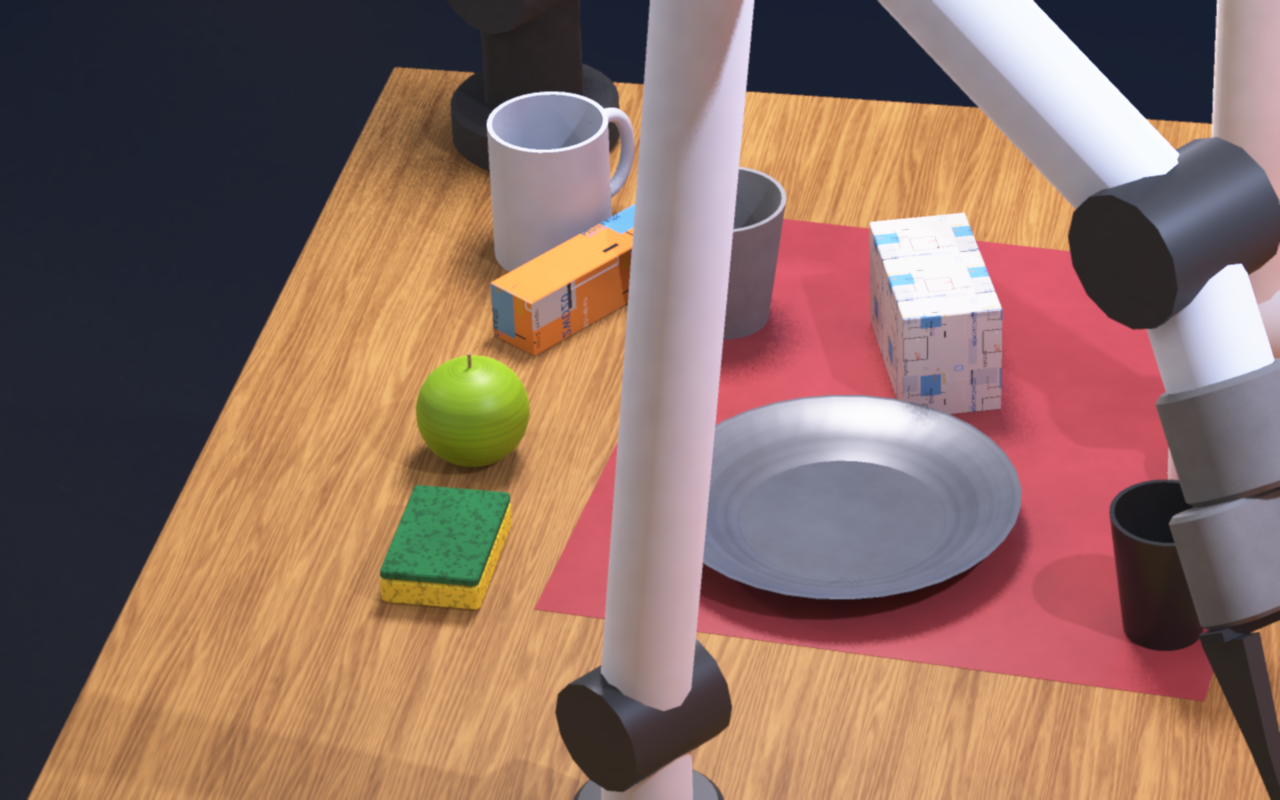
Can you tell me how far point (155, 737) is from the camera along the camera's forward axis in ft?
8.639

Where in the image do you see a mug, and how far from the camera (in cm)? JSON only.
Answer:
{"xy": [551, 171], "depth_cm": 300.0}

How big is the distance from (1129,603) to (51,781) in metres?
0.653

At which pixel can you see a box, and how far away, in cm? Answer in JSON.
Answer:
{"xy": [936, 313], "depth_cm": 285.1}

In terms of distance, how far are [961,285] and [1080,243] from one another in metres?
0.844

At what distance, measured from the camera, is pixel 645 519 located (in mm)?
2351

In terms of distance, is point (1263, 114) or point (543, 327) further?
point (543, 327)

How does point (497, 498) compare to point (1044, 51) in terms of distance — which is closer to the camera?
point (1044, 51)

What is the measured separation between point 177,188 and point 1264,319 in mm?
2221

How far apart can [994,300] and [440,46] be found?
7.210ft

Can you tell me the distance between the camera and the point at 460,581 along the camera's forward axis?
2.717 metres

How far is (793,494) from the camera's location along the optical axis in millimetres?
2815

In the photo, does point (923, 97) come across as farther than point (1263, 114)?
Yes

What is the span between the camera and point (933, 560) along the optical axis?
8.995 feet

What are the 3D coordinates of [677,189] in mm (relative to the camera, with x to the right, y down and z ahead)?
(19, -106, 2212)

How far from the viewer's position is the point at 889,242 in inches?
115.20

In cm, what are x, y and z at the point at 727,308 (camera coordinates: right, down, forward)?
(5.9, -6.1, 296.0)

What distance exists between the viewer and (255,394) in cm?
294.2

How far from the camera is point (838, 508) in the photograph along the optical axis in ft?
9.188
